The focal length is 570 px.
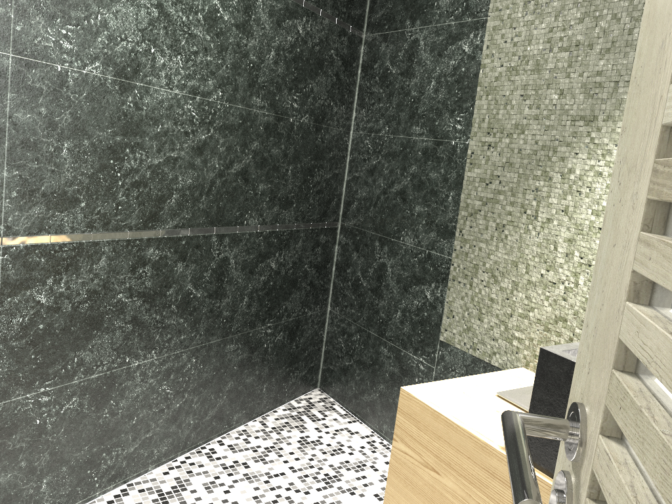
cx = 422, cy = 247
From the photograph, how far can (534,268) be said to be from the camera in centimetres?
235

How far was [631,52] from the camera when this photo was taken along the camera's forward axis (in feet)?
6.68

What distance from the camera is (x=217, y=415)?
9.30 feet

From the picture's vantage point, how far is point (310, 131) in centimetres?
308

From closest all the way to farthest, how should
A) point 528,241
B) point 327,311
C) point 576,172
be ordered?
1. point 576,172
2. point 528,241
3. point 327,311

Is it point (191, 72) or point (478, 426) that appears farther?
point (191, 72)

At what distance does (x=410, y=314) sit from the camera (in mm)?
2966

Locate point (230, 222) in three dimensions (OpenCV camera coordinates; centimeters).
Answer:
(-89, -12, 266)

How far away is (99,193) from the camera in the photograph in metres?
2.03

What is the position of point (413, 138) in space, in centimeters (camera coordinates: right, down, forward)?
(-4, -57, 298)

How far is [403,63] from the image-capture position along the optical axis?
307 centimetres

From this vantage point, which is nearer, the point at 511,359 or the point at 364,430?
the point at 511,359

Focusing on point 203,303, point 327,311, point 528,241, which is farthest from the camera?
point 327,311

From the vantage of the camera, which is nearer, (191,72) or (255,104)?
(191,72)

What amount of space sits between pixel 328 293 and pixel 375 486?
1.28 metres

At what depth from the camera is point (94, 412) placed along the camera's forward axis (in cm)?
219

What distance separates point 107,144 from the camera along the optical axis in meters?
2.03

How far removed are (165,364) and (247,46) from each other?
1438mm

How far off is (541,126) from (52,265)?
6.12 ft

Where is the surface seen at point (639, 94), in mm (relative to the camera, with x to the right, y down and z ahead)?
(225, -159, 593)

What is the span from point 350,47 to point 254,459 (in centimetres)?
225

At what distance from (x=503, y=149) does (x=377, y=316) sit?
1.23 m

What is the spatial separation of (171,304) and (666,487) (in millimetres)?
2391
